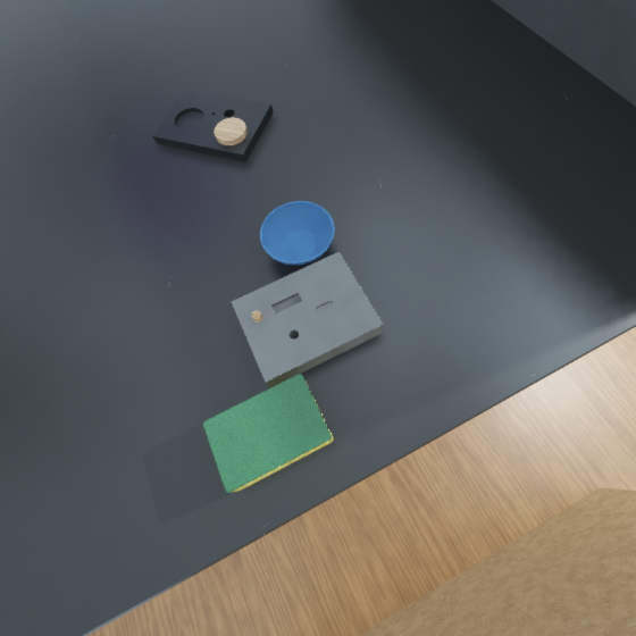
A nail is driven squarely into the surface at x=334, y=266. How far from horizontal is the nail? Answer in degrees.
90

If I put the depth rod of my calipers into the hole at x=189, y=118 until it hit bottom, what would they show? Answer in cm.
0.6

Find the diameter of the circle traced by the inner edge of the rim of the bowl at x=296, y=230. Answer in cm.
8.5

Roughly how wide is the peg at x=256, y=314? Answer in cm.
1.0

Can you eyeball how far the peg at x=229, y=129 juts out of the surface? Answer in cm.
0.8

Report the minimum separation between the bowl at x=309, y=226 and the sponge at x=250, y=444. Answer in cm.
12.9

